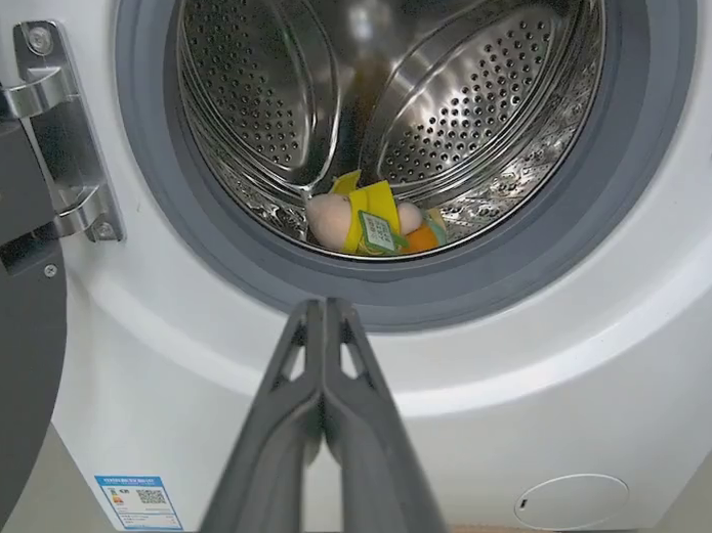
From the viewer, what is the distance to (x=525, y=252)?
0.379 m

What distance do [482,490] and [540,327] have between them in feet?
0.655

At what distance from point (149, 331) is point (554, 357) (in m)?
0.325

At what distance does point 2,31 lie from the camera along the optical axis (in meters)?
0.269

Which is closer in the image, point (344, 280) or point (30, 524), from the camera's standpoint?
point (344, 280)

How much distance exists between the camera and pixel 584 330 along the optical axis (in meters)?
0.399

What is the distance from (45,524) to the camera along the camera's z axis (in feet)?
1.893

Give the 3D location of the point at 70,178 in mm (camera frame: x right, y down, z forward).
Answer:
(-185, -57, 314)

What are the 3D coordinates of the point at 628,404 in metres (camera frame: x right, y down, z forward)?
(0.227, 0.116, 0.420)

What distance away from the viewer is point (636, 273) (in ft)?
1.212

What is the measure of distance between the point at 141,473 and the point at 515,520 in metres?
0.392

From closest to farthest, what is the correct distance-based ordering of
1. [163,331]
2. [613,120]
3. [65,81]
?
[65,81] < [613,120] < [163,331]

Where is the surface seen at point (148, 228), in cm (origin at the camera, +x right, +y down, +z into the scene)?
(-14.7, -2.6, 34.5)

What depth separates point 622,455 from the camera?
0.462 m

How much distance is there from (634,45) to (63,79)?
0.330m

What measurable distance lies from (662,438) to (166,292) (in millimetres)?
447

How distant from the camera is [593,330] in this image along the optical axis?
39.7 centimetres

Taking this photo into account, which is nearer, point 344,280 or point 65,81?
point 65,81

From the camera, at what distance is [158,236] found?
34.9 centimetres

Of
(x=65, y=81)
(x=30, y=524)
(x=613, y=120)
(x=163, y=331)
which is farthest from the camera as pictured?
(x=30, y=524)

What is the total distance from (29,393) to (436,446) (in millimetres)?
327

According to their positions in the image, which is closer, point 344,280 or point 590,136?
point 590,136

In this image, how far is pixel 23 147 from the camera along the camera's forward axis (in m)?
0.260
